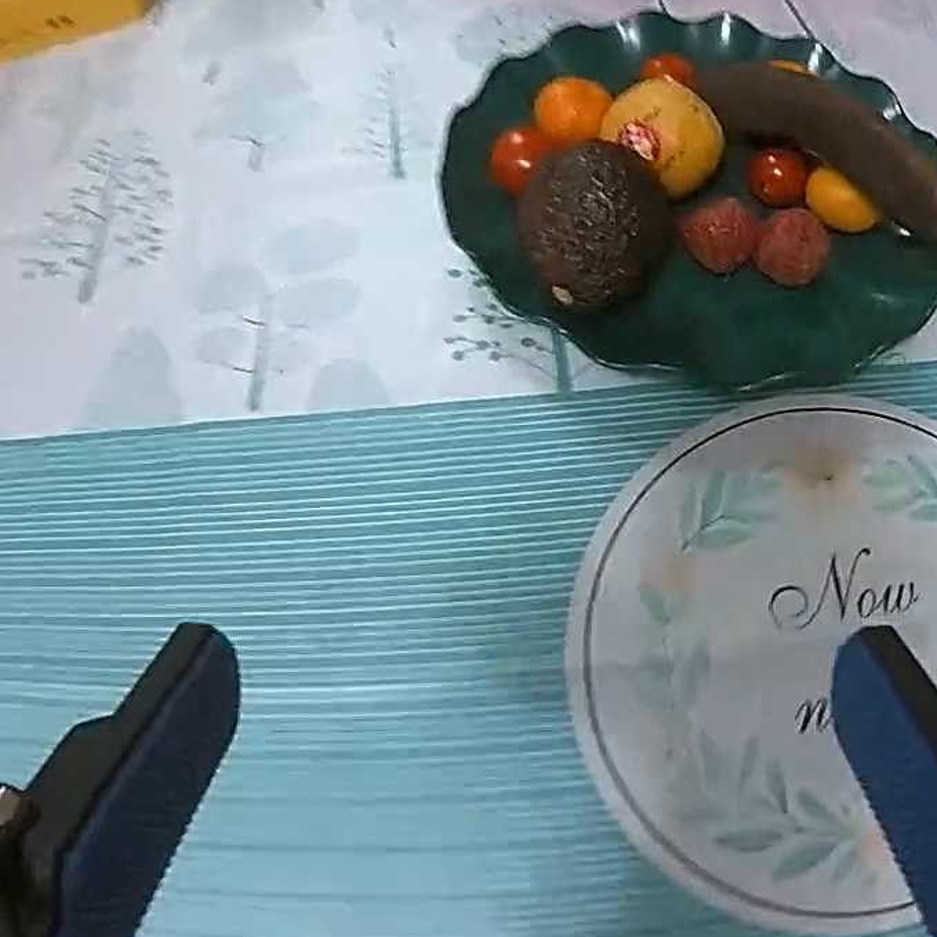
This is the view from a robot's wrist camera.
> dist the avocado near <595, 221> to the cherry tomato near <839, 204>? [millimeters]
~121 millimetres
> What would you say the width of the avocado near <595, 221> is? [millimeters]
~60 millimetres
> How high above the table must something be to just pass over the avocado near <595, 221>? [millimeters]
~62 millimetres
